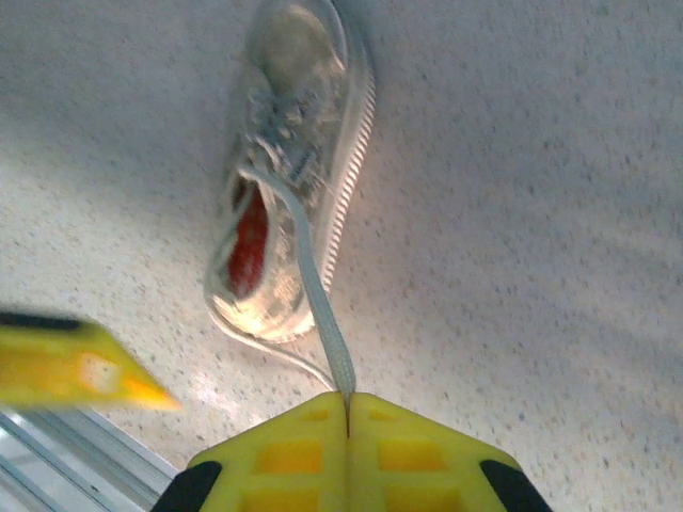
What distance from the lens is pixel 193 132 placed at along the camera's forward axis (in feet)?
1.144

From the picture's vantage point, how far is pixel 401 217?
11.51 inches

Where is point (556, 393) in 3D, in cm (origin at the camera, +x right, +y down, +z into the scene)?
(13.0, 8.1, 25.3)

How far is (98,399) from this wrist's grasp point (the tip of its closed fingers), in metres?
0.082

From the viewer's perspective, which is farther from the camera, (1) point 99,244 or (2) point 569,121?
(1) point 99,244

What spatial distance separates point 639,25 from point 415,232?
194 mm

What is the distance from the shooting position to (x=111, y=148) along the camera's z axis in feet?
1.215

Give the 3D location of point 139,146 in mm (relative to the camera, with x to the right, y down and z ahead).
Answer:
(-178, -99, 362)

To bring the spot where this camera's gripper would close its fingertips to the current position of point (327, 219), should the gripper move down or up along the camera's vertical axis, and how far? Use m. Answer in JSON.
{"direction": "up", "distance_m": 0.061}

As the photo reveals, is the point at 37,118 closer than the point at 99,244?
No

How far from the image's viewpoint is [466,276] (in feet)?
0.904

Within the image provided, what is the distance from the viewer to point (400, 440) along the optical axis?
0.071 metres

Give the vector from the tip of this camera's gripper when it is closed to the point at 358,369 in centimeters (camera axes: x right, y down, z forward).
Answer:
(0.9, 4.0, 19.4)

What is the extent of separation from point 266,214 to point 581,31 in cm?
24.1

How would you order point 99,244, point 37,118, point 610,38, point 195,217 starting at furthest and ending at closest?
point 37,118 > point 99,244 > point 195,217 > point 610,38

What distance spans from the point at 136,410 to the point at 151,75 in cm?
28.7

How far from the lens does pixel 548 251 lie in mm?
264

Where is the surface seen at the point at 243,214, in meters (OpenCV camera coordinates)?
(-0.060, -0.027, 0.252)

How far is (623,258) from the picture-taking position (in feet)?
0.828

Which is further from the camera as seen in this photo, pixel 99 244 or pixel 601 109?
pixel 99 244

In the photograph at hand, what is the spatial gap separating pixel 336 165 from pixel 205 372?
18.5cm

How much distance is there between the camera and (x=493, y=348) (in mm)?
266

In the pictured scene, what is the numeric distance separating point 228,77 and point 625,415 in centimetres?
37.2

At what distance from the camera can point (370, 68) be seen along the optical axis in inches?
11.70

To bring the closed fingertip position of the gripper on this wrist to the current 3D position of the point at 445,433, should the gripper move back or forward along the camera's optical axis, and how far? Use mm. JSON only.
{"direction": "back", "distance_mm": 22}

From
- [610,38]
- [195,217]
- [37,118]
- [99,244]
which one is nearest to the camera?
[610,38]

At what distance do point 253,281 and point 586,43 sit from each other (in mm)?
265
